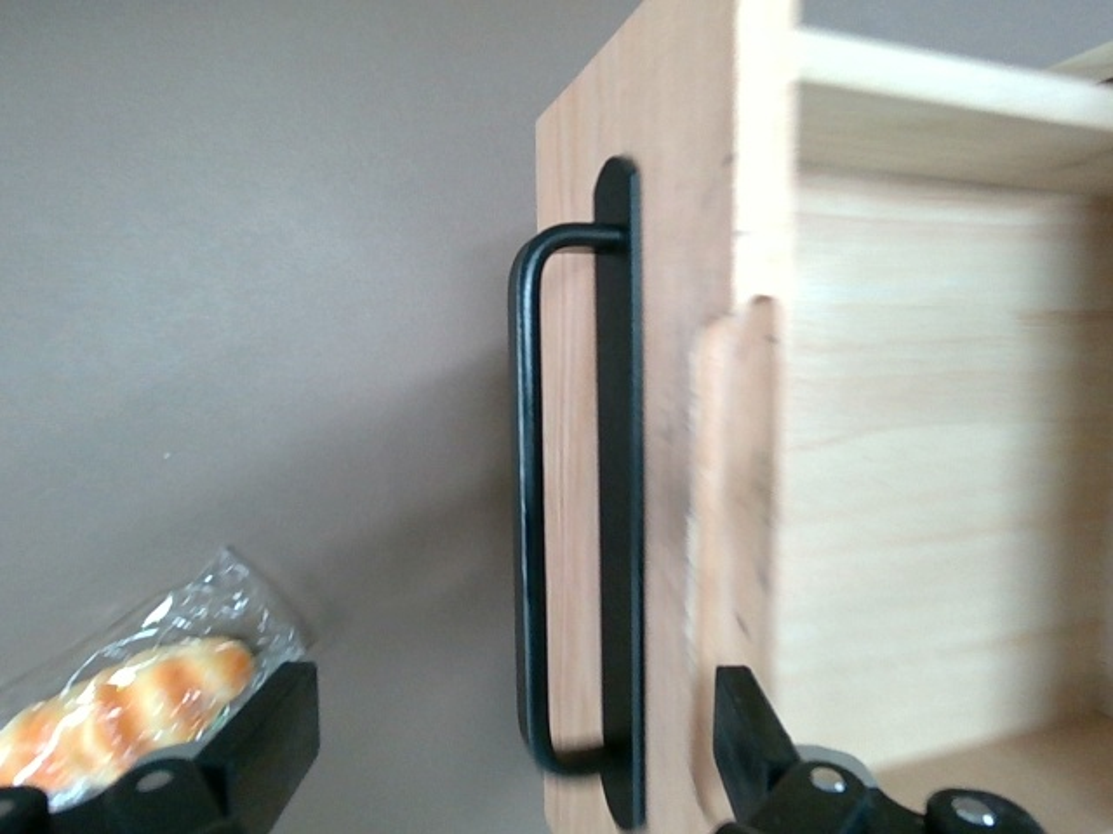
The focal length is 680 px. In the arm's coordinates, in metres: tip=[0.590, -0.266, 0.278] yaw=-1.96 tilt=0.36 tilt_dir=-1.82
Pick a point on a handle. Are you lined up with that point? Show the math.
Handle: pixel (527, 522)
Where the gripper would land: (386, 464)
Error right in the image ≈ 0.011 m
Error up in the image ≈ 0.023 m (as if seen from straight overhead; perspective puts the point's pixel below the landing spot)
Image right, in the arm's axes = (cos(yaw), sin(yaw)) = (cos(-1.96), sin(-1.96)) = (-0.379, -0.925)
Image up, in the arm's axes = (-sin(yaw), cos(yaw)) = (0.925, -0.379)
Move = error right × image right + error up × image up = 0.011 × (-0.379, -0.925) + 0.023 × (0.925, -0.379) = (0.017, -0.019) m
New position = tip + move = (0.590, -0.266) + (0.017, -0.019) = (0.607, -0.285) m
Distance to move = √(0.017² + (-0.019)²) = 0.025 m
Lined up (within 0.02 m)? 0.025 ≥ 0.02, so no
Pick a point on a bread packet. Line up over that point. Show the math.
Bread packet: pixel (122, 687)
Where the gripper would land: (386, 464)
Error right in the image ≈ -0.148 m
Error up in the image ≈ -0.111 m
Image right, in the arm's axes = (cos(yaw), sin(yaw)) = (cos(-1.96), sin(-1.96)) = (-0.379, -0.925)
Image up, in the arm's axes = (-sin(yaw), cos(yaw)) = (0.925, -0.379)
Move = error right × image right + error up × image up = -0.148 × (-0.379, -0.925) + (-0.111) × (0.925, -0.379) = (-0.047, 0.179) m
New position = tip + move = (0.590, -0.266) + (-0.047, 0.179) = (0.543, -0.087) m
Distance to move = √((-0.047)² + 0.179²) = 0.185 m
Lined up already (within 0.02 m)? 0.185 ≥ 0.02, so no
